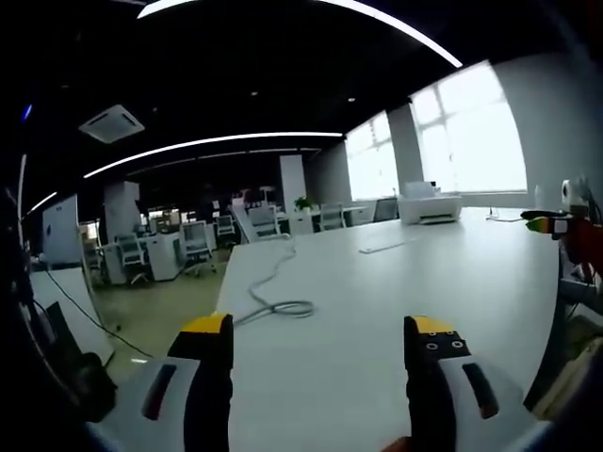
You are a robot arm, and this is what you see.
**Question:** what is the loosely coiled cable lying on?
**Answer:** on the white table

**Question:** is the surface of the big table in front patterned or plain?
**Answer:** plain, no pattern

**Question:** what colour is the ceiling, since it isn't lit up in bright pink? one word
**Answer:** black

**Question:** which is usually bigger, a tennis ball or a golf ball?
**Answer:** a tennis ball is bigger than a golf ball.

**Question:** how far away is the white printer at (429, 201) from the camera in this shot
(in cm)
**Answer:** Approx. 106.3 cm.

